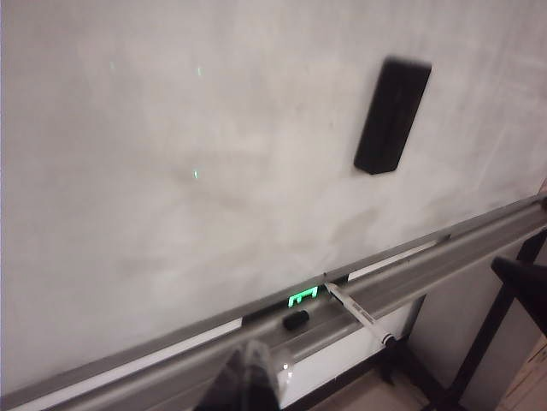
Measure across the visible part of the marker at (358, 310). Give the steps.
True size ≈ 11.2 cm
Edge pixels: (328, 282), (392, 343)
Size in the image = sqrt((392 - 328)^2 + (343 - 282)^2) = 88 px
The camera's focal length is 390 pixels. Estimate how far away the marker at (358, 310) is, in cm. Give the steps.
Depth = focal length * true size / size in the image = 390 * 11.2 / 88 = 49.6 cm
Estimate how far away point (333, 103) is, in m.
0.38
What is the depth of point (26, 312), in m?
0.29
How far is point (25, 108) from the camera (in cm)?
22.5
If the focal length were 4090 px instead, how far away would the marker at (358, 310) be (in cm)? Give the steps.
Depth = focal length * true size / size in the image = 4090 * 11.2 / 88 = 520.5 cm
